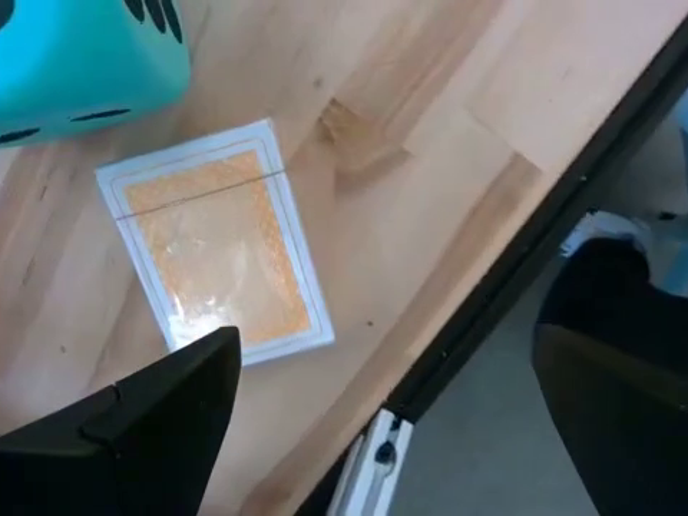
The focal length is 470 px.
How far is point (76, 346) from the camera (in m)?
0.203
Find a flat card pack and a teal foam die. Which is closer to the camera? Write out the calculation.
Flat card pack: at (215, 240), depth ≈ 17.4 cm
Teal foam die: at (23, 65), depth ≈ 9.9 cm
Compare the depths: 9.9 < 17.4
Closer: teal foam die
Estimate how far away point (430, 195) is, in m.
0.191
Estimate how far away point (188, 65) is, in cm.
16.4
